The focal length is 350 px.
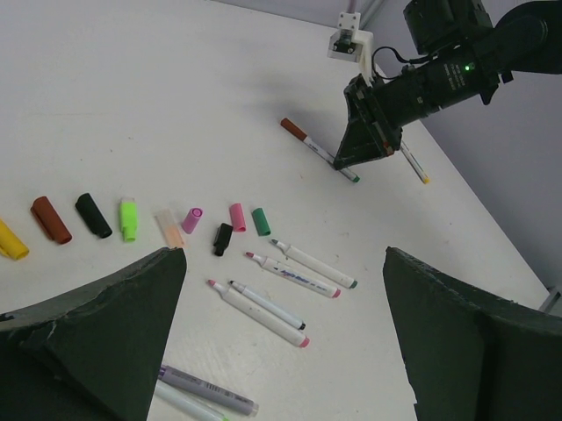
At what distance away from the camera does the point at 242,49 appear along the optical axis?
55.0 cm

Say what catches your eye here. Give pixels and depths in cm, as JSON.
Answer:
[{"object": "stubby coloured plastic pen caps", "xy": [128, 219], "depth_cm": 30.2}]

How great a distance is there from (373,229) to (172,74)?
0.336 m

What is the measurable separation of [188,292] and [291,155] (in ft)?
0.797

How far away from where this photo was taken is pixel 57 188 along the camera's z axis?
296 millimetres

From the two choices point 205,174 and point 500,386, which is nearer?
point 500,386

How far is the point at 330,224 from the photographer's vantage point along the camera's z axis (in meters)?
0.438

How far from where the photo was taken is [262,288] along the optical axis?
343 mm

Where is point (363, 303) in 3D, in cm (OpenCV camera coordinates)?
(9.5, 10.4, 39.7)

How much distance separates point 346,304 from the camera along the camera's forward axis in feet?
1.259

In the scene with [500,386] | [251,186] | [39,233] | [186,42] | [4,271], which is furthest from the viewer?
[186,42]

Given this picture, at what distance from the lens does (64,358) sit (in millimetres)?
71

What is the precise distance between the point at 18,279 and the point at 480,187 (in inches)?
30.55

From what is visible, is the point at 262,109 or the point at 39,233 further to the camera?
the point at 262,109

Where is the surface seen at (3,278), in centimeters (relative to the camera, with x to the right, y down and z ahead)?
(-19.9, 4.6, 24.5)

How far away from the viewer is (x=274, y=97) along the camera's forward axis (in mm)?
523

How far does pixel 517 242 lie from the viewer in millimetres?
685
